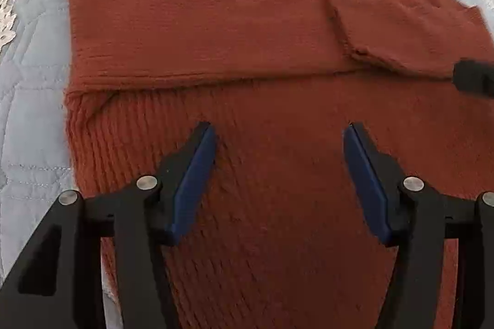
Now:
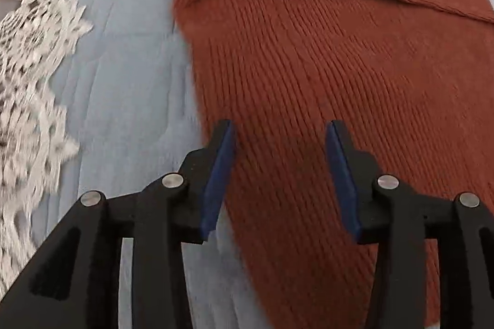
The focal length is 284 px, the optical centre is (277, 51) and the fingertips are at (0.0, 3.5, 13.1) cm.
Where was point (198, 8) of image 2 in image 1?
[93, 131]
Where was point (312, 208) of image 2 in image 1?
out of view
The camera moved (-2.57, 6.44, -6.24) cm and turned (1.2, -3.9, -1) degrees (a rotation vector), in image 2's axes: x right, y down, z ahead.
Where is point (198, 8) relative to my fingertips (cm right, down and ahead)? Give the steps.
Same point in image 1: (93, 131)
Lens distortion: too large to triangulate
Depth ~ 17.2 cm
Right of the camera ~ -5.0 cm
Down from the camera ~ -2.7 cm
Offset = (right, down, depth) - fingertips = (-5.0, -2.7, 17.2) - (0.0, 3.5, 13.1) = (-5.0, -6.2, 4.1) cm
Would closing now pinch that exact spot? no
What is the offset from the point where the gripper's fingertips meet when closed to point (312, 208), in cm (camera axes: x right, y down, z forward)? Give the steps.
Same point in image 1: out of view, so can't triangulate
Depth ~ 10.6 cm
Right of the camera ~ 1.5 cm
Down from the camera ~ 6.6 cm
Offset = (right, down, depth) - fingertips = (1.5, 6.6, 10.6) - (0.0, 3.5, 13.1) = (1.5, 3.1, -2.5) cm
Would closing now pinch that exact spot? no
